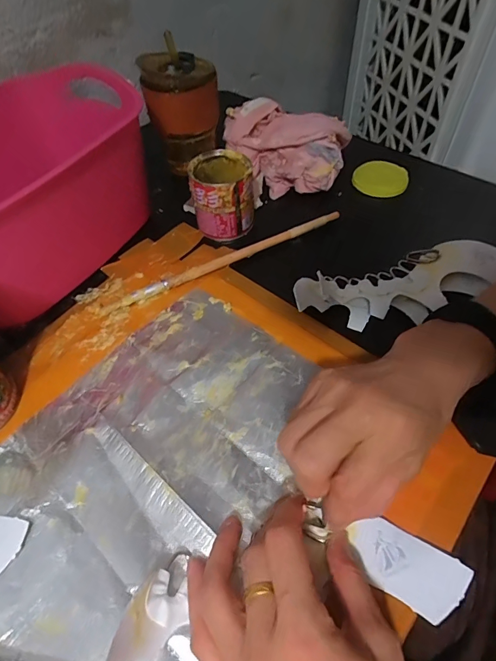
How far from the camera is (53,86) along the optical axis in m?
0.371

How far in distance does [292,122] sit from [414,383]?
0.339 meters

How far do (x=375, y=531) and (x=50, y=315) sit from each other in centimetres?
32.8

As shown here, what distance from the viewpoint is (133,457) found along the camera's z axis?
0.276 m

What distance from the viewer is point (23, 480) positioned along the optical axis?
0.888 ft

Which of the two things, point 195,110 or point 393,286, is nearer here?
point 393,286

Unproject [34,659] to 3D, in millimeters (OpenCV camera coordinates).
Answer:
(-117, 181, 211)

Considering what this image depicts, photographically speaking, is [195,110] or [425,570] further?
[195,110]

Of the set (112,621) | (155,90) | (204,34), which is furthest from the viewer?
(204,34)

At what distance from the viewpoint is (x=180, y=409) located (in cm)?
30.1

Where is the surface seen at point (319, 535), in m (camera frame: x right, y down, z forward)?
(0.045, 0.130, 0.243)

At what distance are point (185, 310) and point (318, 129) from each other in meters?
0.255

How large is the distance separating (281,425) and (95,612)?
161 millimetres

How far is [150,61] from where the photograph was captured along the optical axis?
1.298ft

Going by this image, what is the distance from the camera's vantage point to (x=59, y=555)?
0.242 meters

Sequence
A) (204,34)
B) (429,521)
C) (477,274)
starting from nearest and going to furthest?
(429,521) → (477,274) → (204,34)

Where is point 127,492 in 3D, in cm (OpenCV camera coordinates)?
(-8.3, 11.2, 26.5)

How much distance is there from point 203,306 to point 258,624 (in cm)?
24.4

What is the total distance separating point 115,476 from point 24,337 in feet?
0.548

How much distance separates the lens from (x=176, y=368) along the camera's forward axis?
1.048ft

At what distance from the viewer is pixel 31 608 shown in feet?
0.740

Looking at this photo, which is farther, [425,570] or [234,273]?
[234,273]

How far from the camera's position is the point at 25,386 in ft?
1.045
